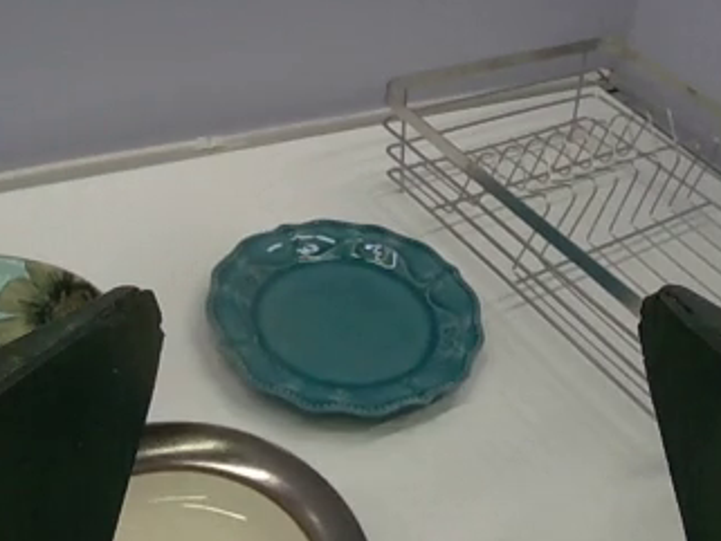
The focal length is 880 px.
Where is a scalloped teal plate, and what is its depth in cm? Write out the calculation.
Pixel: (340, 317)
Edge pixels: (207, 303), (481, 334)
Apparent size = sqrt((481 - 207)**2 + (334 - 303)**2) = 276 px
Real size ~ 19.9 cm
Distance = focal length * real size / apparent size = 880 * 19.9 / 276 = 63.4 cm
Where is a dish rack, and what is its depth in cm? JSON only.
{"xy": [549, 156], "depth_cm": 91.5}
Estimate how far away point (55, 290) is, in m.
0.601
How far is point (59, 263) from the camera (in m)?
0.649
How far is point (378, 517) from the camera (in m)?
0.528
